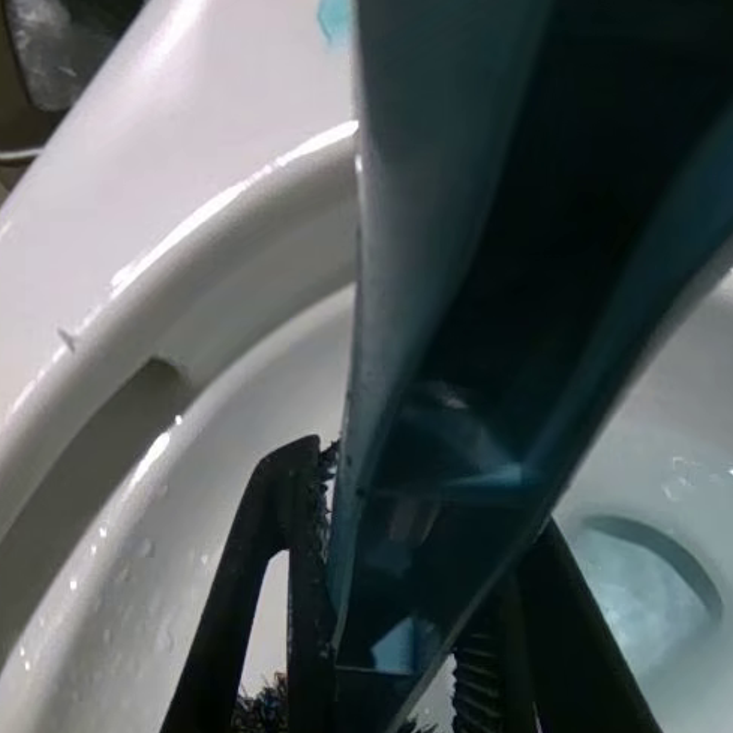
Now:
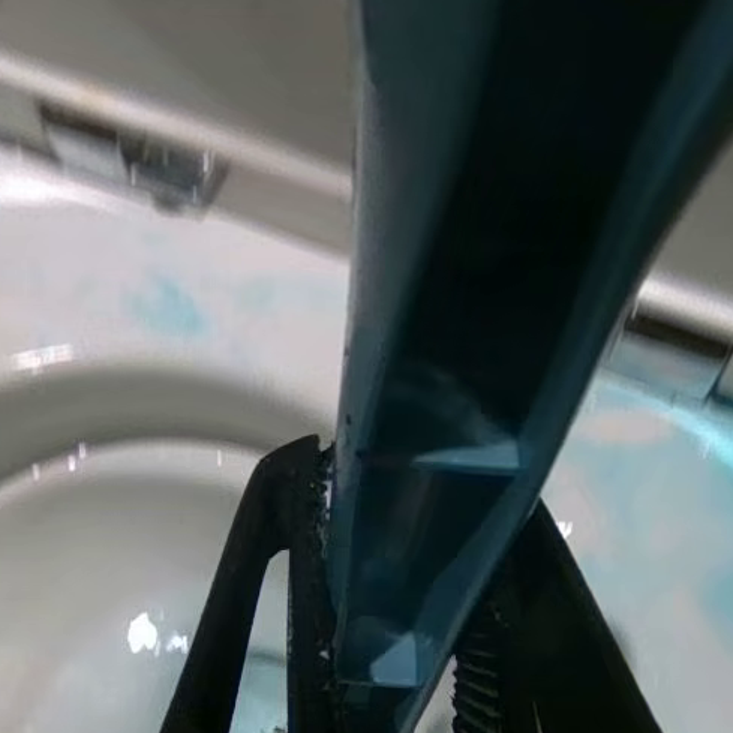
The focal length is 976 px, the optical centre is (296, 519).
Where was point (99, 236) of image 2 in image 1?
out of view
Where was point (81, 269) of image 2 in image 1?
out of view
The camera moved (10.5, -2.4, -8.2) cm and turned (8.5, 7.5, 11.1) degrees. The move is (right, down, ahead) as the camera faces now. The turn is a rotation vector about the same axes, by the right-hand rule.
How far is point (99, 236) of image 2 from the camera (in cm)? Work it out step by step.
Same point in image 1: out of view, so can't triangulate
Depth by eye ≈ 33.7 cm
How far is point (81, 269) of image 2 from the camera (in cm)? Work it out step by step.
Same point in image 1: out of view, so can't triangulate
Depth by eye ≈ 33.4 cm
